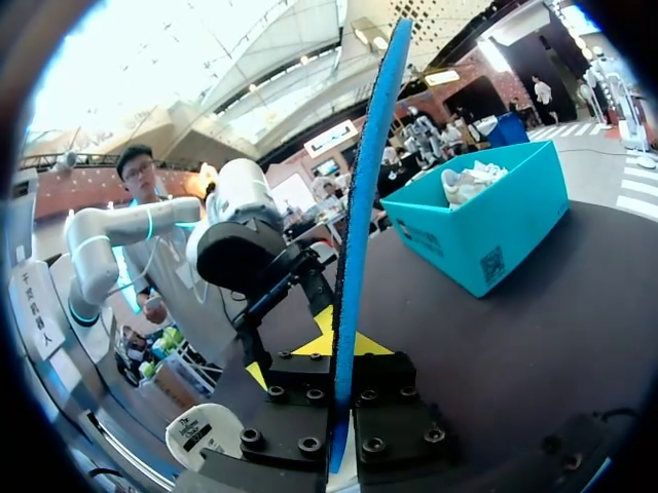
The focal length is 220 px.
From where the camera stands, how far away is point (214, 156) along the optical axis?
532.0cm

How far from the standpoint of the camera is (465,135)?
13.292ft

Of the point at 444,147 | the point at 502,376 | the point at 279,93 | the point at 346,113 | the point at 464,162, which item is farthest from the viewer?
the point at 346,113

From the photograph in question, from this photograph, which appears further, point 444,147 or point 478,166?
point 444,147

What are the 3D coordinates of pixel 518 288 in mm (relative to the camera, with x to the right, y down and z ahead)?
(245, 50, 227)

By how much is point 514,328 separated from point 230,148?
732.1 cm

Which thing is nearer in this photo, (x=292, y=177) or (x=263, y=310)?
(x=263, y=310)

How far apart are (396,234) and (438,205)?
0.182 m

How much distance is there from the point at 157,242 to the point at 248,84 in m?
5.622

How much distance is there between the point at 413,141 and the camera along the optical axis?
4.143 m

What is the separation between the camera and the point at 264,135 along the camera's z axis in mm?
6031

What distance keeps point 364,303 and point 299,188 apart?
22.588 feet

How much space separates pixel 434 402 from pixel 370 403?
0.182 metres

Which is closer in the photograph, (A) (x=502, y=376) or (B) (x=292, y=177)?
(A) (x=502, y=376)

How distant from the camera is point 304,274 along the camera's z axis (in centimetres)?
20.5

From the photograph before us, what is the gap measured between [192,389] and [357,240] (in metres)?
2.330

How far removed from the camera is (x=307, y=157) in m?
6.731

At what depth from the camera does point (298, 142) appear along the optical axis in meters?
6.674

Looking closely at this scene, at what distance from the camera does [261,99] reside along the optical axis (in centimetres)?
460.6

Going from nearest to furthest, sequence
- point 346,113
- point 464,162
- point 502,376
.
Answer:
1. point 502,376
2. point 464,162
3. point 346,113

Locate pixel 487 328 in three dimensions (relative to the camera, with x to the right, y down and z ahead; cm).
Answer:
(18.1, 9.5, 21.6)

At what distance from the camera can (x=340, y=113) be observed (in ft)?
21.092

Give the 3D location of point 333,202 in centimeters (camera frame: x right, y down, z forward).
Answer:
(-13.5, -68.8, 293.1)
